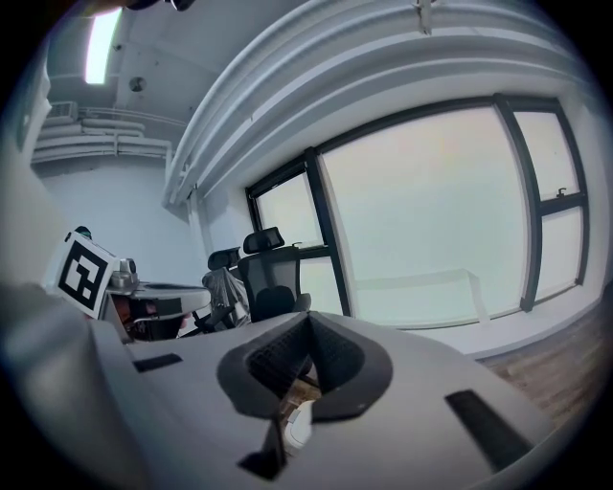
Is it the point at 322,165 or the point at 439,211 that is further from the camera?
the point at 322,165

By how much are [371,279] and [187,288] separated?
124.5 centimetres

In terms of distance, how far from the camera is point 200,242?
64.41 inches

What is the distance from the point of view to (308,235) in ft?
4.485

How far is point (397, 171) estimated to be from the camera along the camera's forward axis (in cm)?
89.8

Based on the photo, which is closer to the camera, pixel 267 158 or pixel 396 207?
pixel 396 207

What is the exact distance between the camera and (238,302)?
1200mm

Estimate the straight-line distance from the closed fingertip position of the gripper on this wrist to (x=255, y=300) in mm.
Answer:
1107

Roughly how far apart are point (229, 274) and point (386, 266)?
4.272ft

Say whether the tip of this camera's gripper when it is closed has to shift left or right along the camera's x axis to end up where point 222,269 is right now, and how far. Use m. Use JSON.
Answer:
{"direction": "left", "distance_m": 0.693}

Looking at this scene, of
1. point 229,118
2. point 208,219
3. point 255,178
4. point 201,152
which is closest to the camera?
point 229,118

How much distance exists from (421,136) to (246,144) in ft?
4.777

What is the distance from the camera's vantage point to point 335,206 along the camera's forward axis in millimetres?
1183

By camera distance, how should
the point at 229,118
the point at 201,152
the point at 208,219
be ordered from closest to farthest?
the point at 229,118, the point at 201,152, the point at 208,219

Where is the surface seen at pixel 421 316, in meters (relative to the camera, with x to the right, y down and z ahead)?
(0.962, 0.635, 0.953)

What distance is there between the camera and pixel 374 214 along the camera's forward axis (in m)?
1.045

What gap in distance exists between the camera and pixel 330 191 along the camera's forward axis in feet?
3.857

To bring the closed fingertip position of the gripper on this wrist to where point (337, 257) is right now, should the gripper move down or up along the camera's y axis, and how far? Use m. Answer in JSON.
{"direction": "down", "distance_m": 0.085}

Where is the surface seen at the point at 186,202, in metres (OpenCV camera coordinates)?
(-1.772, -0.567, 1.698)

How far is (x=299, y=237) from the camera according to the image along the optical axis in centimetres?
142.9

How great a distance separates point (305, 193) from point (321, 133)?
1.750 ft

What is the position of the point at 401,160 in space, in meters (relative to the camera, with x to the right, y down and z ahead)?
(0.681, -0.590, 0.861)

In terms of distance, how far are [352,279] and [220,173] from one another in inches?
71.71

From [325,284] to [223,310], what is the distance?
2.980 ft

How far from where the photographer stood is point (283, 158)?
1198 mm

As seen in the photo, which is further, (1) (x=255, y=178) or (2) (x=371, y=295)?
(1) (x=255, y=178)

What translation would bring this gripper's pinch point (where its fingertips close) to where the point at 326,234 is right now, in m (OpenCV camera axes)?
(0.157, -0.106, 1.085)
